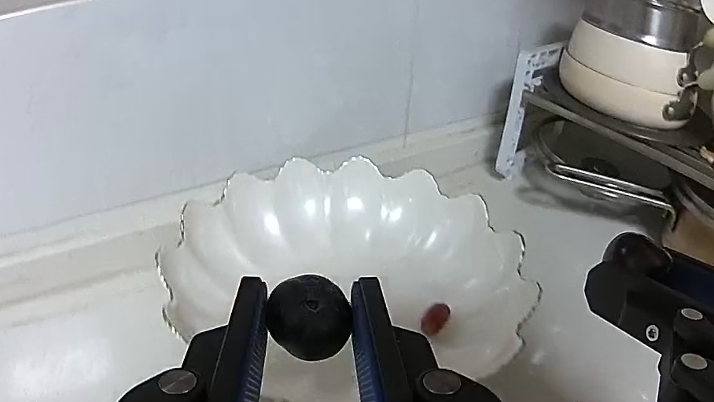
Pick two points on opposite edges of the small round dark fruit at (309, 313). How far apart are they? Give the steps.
Real size ≈ 2.3 cm
Edge pixels: (309, 274), (309, 362)
Apparent size = 362 - 274 = 88 px
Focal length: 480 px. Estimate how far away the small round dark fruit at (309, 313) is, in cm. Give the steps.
Distance = focal length · real size / apparent size = 480 · 2.3 / 88 = 12.5 cm
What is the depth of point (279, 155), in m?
0.474
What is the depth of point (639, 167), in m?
0.529
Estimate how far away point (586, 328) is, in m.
0.364
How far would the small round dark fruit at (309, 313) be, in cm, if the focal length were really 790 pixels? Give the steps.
Distance = focal length · real size / apparent size = 790 · 2.3 / 88 = 20.6 cm
